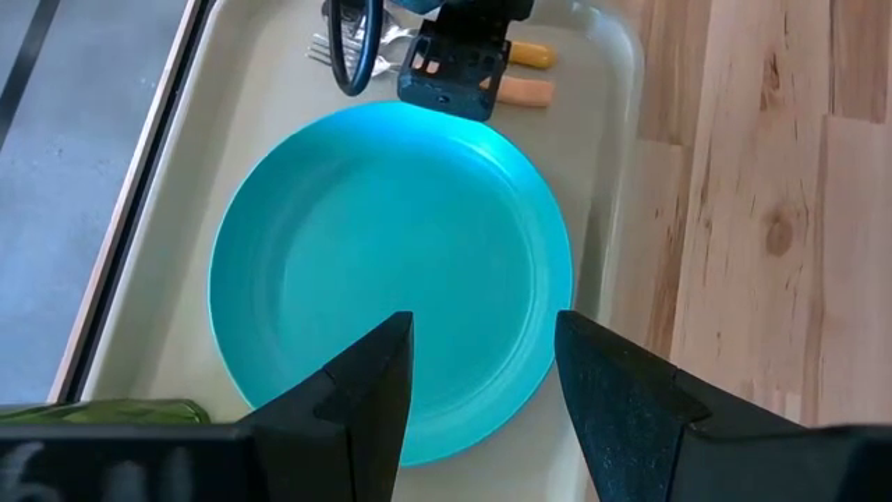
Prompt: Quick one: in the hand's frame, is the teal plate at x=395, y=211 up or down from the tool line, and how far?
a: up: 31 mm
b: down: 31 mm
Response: b

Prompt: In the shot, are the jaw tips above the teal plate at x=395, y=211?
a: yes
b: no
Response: b

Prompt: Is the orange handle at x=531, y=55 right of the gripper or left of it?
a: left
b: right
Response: b

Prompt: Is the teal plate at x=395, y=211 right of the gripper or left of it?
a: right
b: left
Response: b

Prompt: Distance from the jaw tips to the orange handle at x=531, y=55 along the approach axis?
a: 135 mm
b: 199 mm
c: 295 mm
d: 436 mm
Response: c

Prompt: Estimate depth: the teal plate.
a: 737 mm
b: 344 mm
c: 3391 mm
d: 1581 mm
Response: b

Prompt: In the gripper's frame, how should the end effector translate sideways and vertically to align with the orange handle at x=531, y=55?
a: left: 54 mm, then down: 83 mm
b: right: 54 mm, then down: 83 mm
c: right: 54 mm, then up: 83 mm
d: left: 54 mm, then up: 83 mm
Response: c

